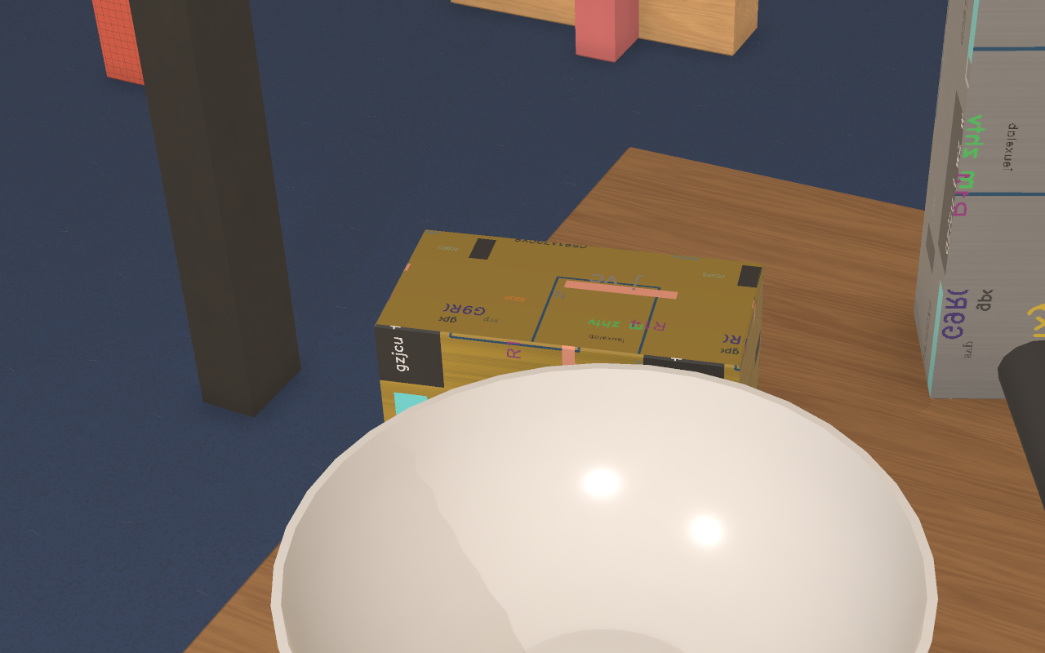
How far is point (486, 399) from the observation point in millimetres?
595

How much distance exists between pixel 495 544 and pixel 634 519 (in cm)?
4.9

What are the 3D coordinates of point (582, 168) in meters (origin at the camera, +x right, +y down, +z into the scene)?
(0.083, -0.219, 2.437)

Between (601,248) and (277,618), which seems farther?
(601,248)

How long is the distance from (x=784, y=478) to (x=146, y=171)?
6.585 feet

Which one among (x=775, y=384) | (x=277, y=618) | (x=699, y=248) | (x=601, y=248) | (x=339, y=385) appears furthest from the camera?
(x=339, y=385)

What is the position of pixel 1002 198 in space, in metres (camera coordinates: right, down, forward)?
(0.174, -0.046, 0.637)

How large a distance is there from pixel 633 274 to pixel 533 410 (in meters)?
0.073

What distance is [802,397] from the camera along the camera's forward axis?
69.7 centimetres

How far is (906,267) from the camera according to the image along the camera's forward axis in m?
0.768

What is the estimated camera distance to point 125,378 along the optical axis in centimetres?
208.6

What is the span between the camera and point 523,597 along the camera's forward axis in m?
0.600

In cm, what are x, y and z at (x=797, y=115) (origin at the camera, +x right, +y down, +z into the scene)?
(39.6, -30.4, 253.4)

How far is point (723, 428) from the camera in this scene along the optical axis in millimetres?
595

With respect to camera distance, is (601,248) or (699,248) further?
(699,248)

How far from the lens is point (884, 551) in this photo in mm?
547

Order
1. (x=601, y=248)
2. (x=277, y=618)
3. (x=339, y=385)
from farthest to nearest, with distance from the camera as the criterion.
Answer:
(x=339, y=385), (x=601, y=248), (x=277, y=618)

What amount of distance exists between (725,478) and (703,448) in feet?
0.041

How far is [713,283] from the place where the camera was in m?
0.637

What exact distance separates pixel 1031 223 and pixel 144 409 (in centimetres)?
153.2

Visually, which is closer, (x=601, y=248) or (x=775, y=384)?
(x=601, y=248)

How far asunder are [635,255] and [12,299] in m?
1.720

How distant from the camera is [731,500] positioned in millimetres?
597
